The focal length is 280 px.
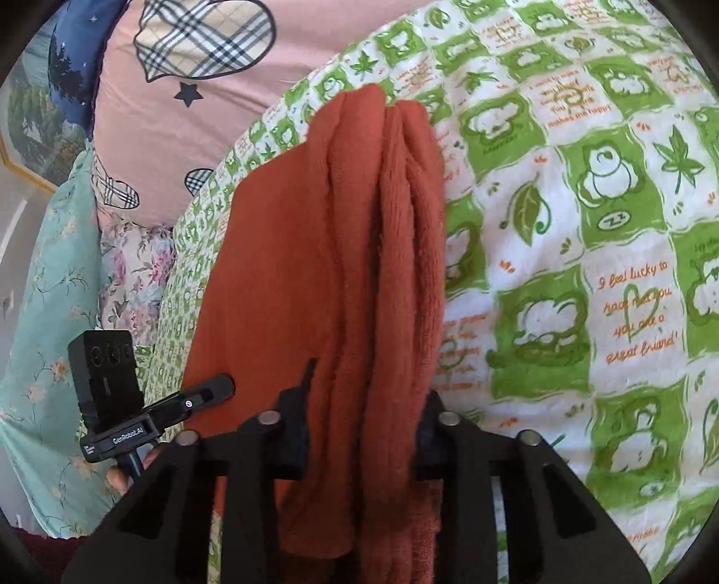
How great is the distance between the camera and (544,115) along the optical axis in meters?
0.082

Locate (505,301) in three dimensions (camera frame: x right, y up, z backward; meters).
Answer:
(0.059, -0.002, -0.098)

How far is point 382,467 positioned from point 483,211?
0.351 ft

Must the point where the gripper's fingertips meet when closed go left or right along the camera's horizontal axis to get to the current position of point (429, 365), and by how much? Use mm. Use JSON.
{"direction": "right", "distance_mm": 23}

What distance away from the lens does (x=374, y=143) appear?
3.98 inches

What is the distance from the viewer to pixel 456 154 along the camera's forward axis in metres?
0.118

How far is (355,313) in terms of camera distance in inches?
3.69

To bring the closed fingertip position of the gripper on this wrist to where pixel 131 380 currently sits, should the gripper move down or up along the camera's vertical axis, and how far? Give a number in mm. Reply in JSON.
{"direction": "down", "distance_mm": 44}

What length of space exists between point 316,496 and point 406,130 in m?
0.157

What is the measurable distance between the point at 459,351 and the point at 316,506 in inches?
3.23

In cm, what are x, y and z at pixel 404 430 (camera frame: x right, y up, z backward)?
(1.5, -4.1, -7.7)

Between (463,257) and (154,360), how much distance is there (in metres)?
0.702

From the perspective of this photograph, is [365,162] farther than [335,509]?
Yes

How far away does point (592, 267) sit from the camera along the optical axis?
0.233 feet

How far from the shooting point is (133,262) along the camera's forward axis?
1.864 ft

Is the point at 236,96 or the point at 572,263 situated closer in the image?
the point at 572,263

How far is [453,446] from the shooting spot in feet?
0.221

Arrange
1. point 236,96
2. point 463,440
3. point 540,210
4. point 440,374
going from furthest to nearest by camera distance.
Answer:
point 236,96 > point 440,374 > point 540,210 > point 463,440

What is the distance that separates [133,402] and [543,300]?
0.306 meters

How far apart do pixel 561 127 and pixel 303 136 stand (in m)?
0.245

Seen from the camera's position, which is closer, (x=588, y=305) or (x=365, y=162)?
(x=588, y=305)

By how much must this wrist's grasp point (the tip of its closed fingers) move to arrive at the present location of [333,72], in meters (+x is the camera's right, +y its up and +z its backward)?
(-0.023, 0.252, -0.071)

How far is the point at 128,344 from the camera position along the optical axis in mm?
205

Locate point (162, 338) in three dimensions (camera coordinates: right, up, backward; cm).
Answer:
(-45.3, -9.6, -52.7)

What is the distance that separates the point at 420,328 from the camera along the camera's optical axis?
0.089 meters

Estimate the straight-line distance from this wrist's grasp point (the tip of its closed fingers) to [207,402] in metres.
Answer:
0.126

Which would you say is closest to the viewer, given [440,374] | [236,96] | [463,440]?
[463,440]
